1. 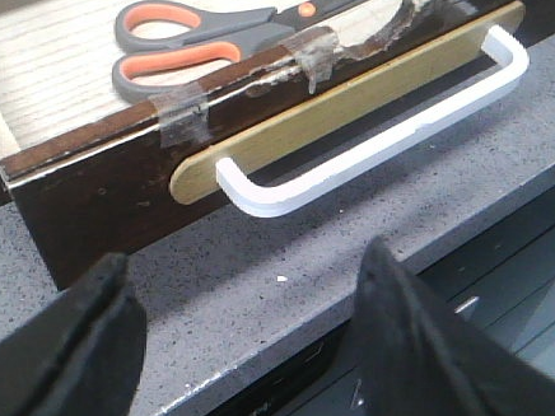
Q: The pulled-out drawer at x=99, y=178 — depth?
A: about 225 mm
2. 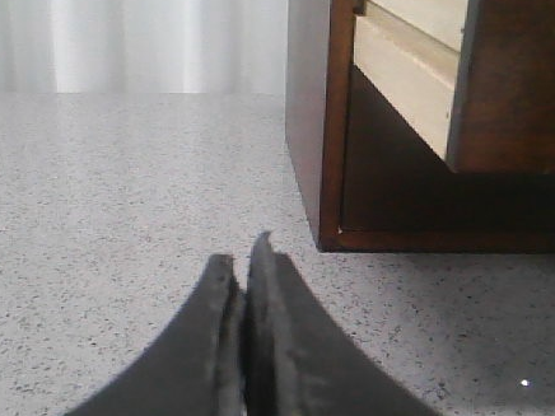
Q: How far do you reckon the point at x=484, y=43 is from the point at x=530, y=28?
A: about 13 mm
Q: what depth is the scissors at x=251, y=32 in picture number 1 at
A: about 342 mm
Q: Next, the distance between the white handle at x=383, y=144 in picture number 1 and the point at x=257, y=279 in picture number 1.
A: about 156 mm
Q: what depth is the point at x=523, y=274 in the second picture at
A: about 362 mm
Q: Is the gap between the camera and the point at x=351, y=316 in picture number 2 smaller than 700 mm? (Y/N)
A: Y
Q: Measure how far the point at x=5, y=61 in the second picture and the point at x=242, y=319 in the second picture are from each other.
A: about 735 mm
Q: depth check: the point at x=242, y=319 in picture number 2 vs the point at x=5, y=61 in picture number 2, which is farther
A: the point at x=5, y=61 in picture number 2
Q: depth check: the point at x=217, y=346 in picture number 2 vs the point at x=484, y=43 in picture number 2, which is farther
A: the point at x=484, y=43 in picture number 2
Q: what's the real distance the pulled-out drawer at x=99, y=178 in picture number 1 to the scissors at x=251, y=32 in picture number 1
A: about 154 mm
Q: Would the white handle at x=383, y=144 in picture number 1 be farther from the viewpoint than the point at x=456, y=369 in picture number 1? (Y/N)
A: Y
